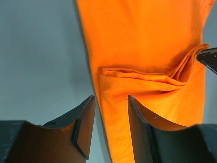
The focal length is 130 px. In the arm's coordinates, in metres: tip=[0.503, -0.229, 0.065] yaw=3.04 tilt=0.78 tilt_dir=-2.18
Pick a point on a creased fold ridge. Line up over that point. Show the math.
Creased fold ridge: at (135, 73)
Where the gripper would land: (101, 92)
Gap right in the image ≈ 0.046 m
Gap up in the image ≈ 0.024 m
Image right, in the arm's axes = (cos(yaw), sin(yaw)) = (cos(3.04), sin(3.04)) = (-0.995, 0.101)
Image up, in the arm's axes = (-sin(yaw), cos(yaw)) = (-0.101, -0.995)
Move = gap right * image right + gap up * image up = 0.046 * (-0.995, 0.101) + 0.024 * (-0.101, -0.995) = (-0.048, -0.019) m
Goal = tip + move = (0.503, -0.229) + (-0.048, -0.019) = (0.455, -0.248) m
Length of the move = sqrt((-0.048)^2 + (-0.019)^2) = 0.052 m
Already lined up (within 0.02 m)? 0.052 >= 0.02, so no
